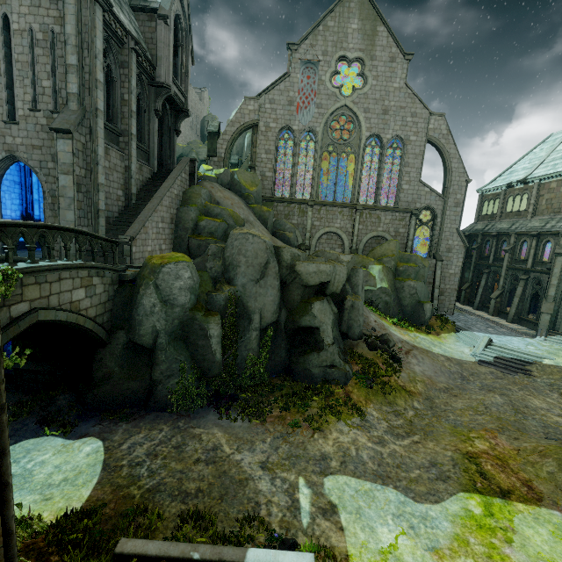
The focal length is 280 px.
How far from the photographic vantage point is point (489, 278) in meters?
32.0

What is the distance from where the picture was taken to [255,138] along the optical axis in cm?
2838

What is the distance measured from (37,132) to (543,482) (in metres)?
25.7

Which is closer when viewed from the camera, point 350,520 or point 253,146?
point 350,520

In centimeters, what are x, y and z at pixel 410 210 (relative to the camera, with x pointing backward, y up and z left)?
(-2859, 719, -1318)

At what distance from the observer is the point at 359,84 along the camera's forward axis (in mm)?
32375

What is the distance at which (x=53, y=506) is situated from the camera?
7.72 meters

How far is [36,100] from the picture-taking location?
13625mm

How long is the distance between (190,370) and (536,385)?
67.7 ft

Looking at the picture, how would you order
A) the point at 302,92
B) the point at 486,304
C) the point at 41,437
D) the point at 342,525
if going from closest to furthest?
1. the point at 342,525
2. the point at 41,437
3. the point at 302,92
4. the point at 486,304

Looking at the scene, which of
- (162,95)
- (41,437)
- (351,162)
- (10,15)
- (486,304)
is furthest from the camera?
(351,162)

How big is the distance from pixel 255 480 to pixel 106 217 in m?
14.8

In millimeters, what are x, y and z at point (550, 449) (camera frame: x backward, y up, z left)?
(-10977, -6569, -10513)

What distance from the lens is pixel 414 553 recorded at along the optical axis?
750 centimetres

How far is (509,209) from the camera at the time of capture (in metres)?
36.6

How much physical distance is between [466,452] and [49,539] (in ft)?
44.5

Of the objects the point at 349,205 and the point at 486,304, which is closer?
the point at 349,205

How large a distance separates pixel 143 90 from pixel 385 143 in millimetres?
21724

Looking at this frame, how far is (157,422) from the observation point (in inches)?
471

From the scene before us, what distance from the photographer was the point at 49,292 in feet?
28.1

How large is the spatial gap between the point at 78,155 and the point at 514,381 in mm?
27745

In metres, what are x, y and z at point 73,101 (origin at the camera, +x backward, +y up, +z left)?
(-12.96, 8.28, 9.58)

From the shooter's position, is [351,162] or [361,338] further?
[351,162]
